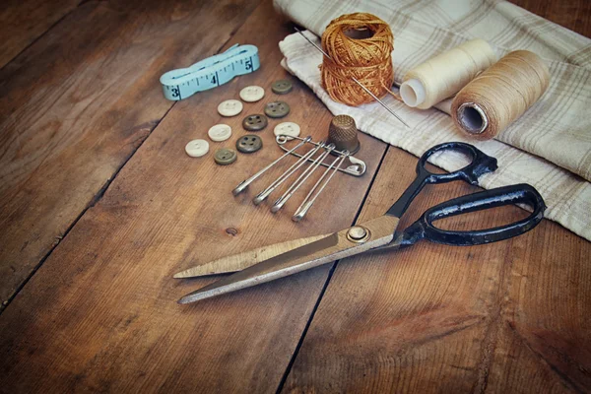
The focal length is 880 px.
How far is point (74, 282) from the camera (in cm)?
50.1
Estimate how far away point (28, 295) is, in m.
0.496
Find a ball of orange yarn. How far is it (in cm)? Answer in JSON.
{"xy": [357, 58], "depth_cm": 57.8}
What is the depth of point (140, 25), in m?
0.703
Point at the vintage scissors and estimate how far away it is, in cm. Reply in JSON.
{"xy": [378, 230], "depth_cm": 49.3}
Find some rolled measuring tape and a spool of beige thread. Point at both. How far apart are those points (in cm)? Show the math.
Rolled measuring tape: pixel (210, 72), depth ≈ 62.4 cm
Spool of beige thread: pixel (445, 74), depth ≈ 58.0 cm
Difference in the image plane ≈ 15.9 cm
Depth difference = 62.4 − 58.0 = 4.4 cm
Distance = √(difference in the image plane² + depth difference²) = √(15.9² + 4.4²) = 16.5 cm
